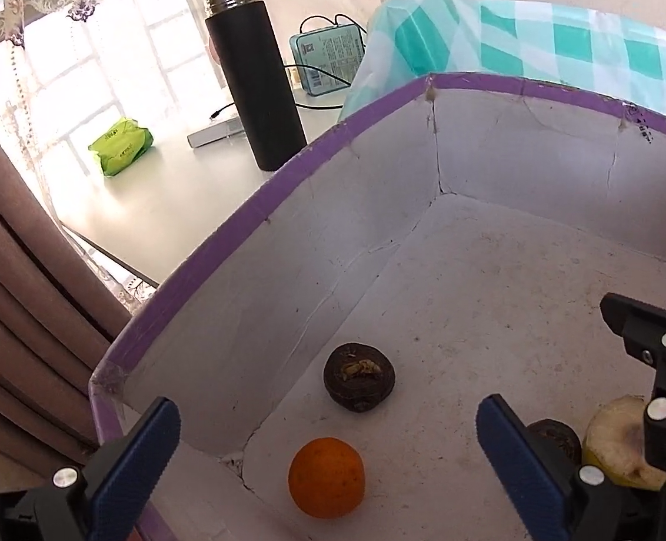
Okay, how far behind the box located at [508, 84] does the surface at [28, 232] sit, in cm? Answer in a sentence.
Behind the box located at [508, 84], at a greater camera distance, sits the surface at [28, 232], by 16.9cm.
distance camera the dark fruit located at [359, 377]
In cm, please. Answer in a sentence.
Measured from the camera, the dark fruit located at [359, 377] is 19.4cm away.
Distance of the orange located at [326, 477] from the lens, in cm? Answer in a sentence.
The orange located at [326, 477] has a depth from the camera of 14.6cm.
